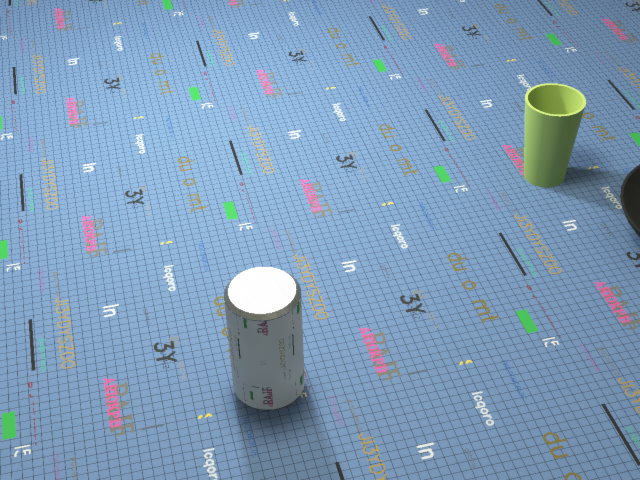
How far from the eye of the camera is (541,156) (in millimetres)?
1164

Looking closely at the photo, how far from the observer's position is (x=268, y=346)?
894 mm

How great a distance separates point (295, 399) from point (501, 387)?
19.0cm

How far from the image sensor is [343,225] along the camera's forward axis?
115.0cm

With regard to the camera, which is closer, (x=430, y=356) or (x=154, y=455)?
(x=154, y=455)

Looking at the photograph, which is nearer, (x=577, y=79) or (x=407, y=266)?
(x=407, y=266)

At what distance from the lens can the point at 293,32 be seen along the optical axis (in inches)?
57.97

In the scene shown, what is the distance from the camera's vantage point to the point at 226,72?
1.395m

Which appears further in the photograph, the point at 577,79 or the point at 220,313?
the point at 577,79

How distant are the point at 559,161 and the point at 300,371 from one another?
0.415 m

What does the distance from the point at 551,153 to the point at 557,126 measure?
39 millimetres

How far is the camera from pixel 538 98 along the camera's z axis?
117.3cm

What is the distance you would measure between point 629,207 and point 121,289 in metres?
0.540

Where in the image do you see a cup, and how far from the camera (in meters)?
(550, 132), 1.137 meters

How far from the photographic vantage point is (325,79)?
1377mm

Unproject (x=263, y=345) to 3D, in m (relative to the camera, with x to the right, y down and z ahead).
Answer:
(-0.048, 0.089, 0.893)

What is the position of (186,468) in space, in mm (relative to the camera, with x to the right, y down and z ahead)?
(-115, 197, 905)

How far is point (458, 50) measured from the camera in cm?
142.7
